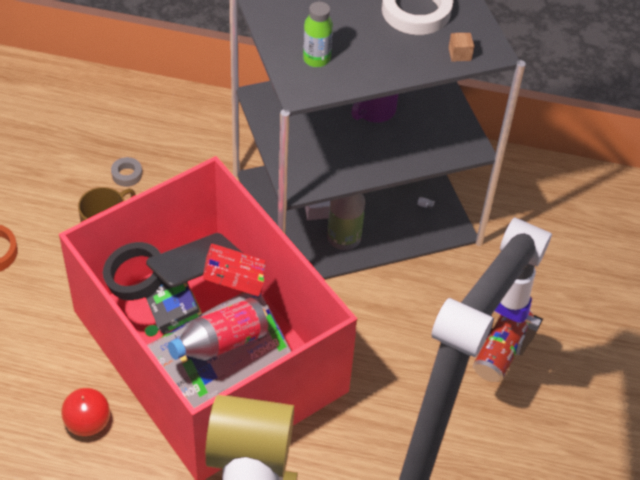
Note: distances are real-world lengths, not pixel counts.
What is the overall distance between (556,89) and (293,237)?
1397 millimetres

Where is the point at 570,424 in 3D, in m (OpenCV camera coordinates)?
(0.417, 0.307, 2.109)

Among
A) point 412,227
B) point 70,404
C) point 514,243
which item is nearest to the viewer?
point 514,243

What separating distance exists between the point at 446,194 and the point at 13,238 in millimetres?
800

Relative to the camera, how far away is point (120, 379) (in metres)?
2.12

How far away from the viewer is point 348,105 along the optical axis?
2.21 meters

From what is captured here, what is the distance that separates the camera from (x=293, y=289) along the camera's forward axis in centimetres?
210.7

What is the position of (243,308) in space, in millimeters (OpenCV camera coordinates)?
(-120, 108, 1991)

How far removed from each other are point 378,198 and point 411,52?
0.46 metres

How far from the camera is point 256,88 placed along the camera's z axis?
87.51 inches

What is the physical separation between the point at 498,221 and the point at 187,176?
61.1 cm

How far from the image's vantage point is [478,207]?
2.38 meters

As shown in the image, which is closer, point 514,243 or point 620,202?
point 514,243

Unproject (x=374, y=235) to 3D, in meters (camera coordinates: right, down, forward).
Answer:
(0.100, -0.008, 2.321)

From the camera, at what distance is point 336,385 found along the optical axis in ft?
6.83

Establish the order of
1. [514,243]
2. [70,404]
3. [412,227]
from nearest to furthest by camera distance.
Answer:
[514,243] < [70,404] < [412,227]

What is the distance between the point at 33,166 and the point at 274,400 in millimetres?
744

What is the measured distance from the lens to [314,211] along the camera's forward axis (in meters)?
2.32

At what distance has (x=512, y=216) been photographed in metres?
2.38

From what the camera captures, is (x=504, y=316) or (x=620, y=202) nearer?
(x=504, y=316)

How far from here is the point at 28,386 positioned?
83.03 inches

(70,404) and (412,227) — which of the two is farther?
(412,227)

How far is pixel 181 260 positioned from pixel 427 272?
0.48 m
